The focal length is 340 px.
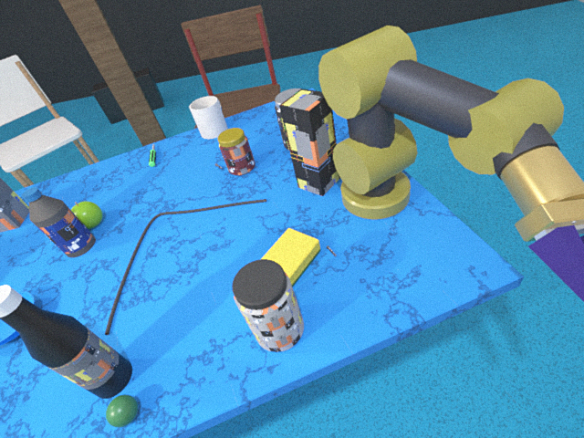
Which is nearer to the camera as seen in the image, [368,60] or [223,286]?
[368,60]

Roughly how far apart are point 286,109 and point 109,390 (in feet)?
1.752

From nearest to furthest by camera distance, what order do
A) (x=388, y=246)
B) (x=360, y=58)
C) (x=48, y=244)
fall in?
(x=360, y=58)
(x=388, y=246)
(x=48, y=244)

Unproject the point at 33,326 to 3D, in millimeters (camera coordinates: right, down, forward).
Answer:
(-298, 124, 391)

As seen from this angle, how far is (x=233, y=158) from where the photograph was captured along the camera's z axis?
0.805 metres

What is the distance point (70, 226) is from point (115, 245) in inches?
3.67

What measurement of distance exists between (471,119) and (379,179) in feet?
0.545

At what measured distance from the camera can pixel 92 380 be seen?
0.463m

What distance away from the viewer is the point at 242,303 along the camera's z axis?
422 millimetres

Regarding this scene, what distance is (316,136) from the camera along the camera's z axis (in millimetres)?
637

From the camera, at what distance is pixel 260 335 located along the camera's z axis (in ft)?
1.536

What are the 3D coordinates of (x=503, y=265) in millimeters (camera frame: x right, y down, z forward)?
(333, 73, 535)

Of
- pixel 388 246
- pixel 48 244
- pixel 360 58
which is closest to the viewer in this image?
pixel 360 58

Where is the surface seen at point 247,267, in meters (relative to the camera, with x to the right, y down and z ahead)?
(-0.060, 0.066, 0.456)

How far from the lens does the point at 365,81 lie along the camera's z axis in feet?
1.568

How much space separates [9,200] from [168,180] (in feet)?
1.296

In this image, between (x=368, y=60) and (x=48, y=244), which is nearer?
(x=368, y=60)

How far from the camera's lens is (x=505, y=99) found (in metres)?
0.467

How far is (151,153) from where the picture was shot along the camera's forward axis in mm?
980

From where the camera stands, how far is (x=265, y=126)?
1002 mm

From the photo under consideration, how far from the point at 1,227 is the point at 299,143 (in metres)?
0.797

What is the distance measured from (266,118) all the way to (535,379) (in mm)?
1168
